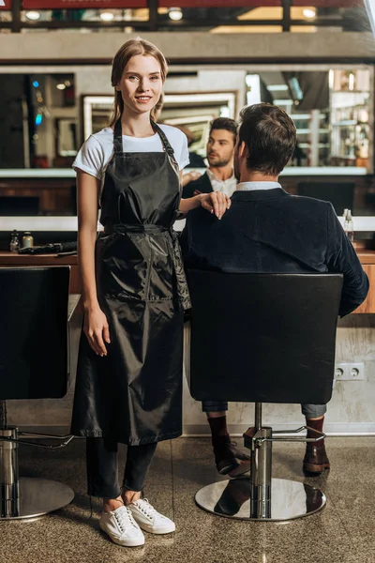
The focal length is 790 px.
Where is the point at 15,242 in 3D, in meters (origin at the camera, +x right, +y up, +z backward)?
(-0.87, 0.20, -3.98)

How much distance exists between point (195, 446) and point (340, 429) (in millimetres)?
756

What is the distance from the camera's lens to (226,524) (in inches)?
111

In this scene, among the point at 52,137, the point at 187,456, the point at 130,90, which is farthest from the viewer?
the point at 52,137

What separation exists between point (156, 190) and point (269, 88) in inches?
77.9

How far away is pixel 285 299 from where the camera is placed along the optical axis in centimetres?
257

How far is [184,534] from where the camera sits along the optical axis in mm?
2736

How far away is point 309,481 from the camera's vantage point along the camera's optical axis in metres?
3.30

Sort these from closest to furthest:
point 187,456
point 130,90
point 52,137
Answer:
1. point 130,90
2. point 187,456
3. point 52,137

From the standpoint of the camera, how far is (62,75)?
4301 mm

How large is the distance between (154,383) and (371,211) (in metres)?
2.06

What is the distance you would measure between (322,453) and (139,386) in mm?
1174

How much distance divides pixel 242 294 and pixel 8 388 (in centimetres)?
87

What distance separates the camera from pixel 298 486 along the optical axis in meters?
3.19

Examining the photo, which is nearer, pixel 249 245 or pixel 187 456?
pixel 249 245

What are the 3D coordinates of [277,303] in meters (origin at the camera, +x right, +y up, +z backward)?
(0.30, -0.07, -2.58)

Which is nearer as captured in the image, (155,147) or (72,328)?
(155,147)

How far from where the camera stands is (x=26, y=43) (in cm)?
432

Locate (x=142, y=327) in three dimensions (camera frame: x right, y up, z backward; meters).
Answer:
(-0.15, -0.15, -2.57)

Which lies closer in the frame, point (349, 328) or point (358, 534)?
point (358, 534)

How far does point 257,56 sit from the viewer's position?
4320 mm

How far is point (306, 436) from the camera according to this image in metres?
3.67

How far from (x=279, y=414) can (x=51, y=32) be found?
2.39m
